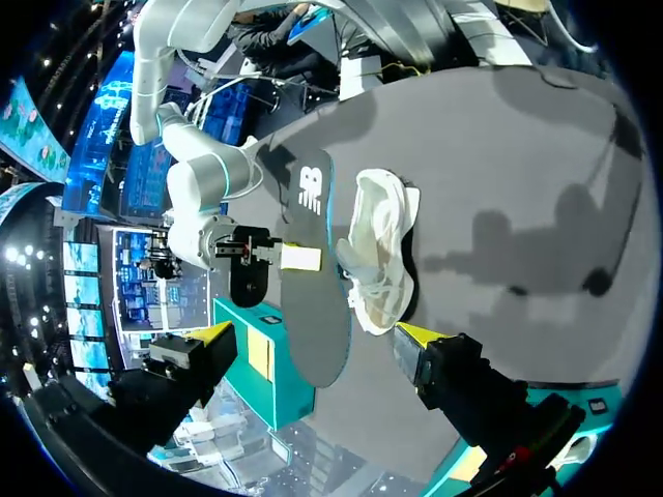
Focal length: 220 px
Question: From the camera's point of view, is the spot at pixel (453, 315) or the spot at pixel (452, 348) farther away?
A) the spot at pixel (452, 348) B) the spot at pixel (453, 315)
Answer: B

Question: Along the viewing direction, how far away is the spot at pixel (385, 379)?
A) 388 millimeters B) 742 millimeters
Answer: A

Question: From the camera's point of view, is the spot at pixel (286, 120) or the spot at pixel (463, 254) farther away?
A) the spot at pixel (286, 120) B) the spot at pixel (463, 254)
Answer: A

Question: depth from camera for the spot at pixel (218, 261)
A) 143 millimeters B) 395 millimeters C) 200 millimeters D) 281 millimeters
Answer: D

